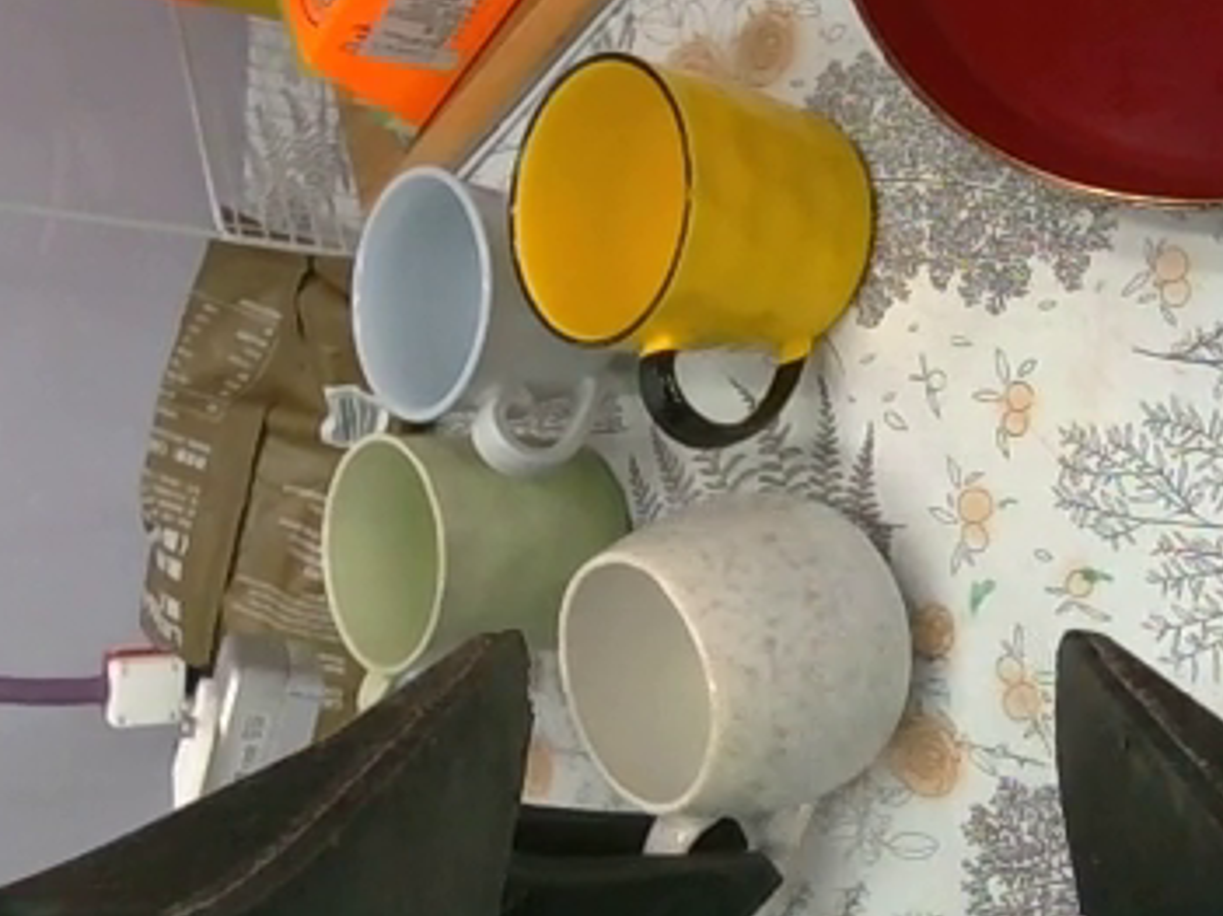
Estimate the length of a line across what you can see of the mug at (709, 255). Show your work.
True size: about 11.3 cm
Edge pixels: (526, 142), (827, 327)
Size in pixels = sqrt((827 - 526)^2 + (327 - 142)^2) = 353 px
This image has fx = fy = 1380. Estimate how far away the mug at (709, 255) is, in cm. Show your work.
Depth = focal length * true size / size in pixels = 1380 * 11.3 / 353 = 44.2 cm
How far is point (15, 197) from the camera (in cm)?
72.6
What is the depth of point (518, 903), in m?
0.380
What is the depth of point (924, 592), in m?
0.439
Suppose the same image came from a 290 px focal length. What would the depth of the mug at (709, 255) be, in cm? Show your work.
Depth = focal length * true size / size in pixels = 290 * 11.3 / 353 = 9.3 cm
